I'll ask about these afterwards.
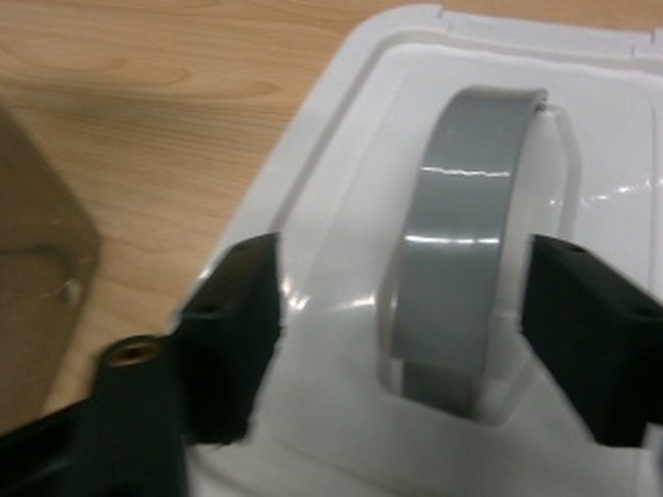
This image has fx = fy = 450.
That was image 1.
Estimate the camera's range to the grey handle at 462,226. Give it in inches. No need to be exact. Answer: 5
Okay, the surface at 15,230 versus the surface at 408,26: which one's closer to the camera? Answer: surface at 15,230
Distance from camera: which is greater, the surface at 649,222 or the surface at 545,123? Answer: surface at 545,123
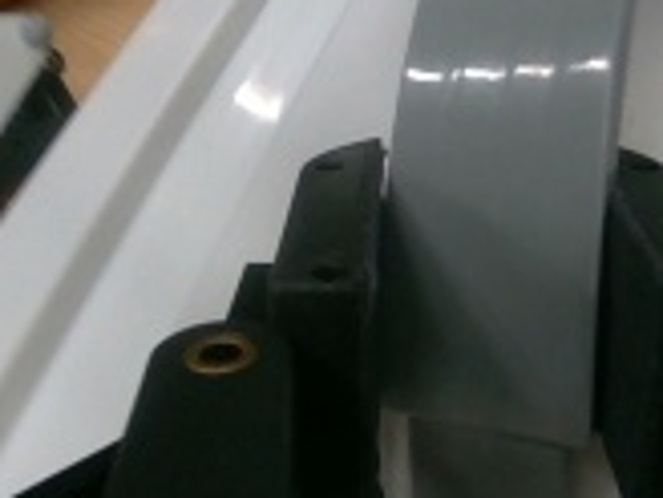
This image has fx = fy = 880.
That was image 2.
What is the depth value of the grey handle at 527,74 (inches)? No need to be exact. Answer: 4
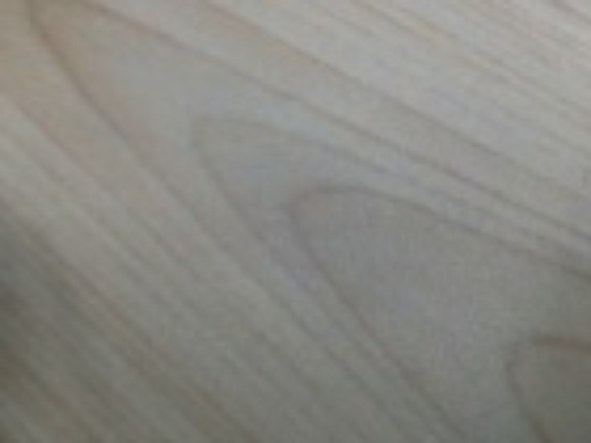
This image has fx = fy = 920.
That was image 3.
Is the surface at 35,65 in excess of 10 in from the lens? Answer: no
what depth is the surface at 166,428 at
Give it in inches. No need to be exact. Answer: 4
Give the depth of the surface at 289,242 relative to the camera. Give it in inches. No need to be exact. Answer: 4
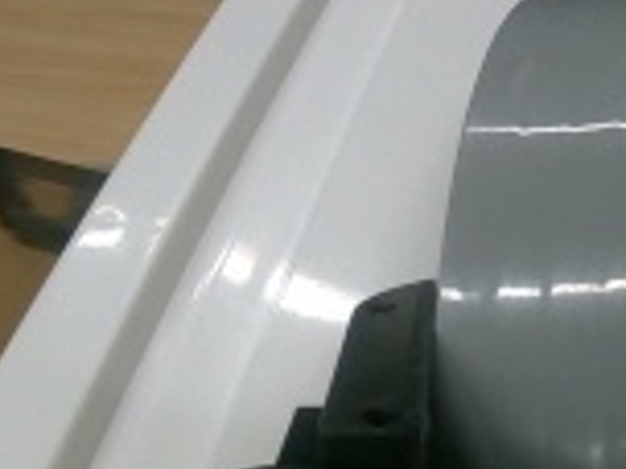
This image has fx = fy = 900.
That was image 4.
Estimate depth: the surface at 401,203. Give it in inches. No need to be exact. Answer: 6
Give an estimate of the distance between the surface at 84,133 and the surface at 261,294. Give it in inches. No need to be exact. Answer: 16
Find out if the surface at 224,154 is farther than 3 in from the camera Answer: yes
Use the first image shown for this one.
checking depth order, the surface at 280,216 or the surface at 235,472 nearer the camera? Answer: surface at 235,472
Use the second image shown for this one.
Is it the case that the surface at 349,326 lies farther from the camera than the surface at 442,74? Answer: no
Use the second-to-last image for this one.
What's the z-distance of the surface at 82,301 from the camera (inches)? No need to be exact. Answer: 4
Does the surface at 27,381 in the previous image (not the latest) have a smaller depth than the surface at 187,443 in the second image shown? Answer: no
